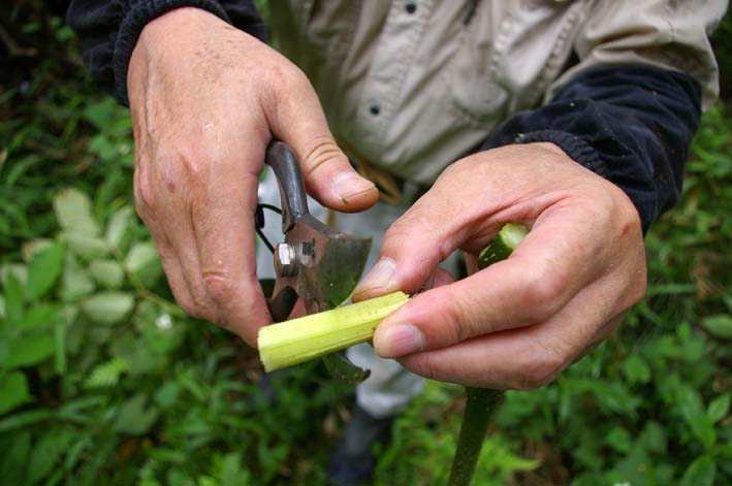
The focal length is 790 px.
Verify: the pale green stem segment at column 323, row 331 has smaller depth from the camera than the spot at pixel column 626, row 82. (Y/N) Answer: Y
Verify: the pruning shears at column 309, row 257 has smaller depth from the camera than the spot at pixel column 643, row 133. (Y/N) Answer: Y
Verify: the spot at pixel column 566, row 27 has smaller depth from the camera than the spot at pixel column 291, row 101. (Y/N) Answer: N
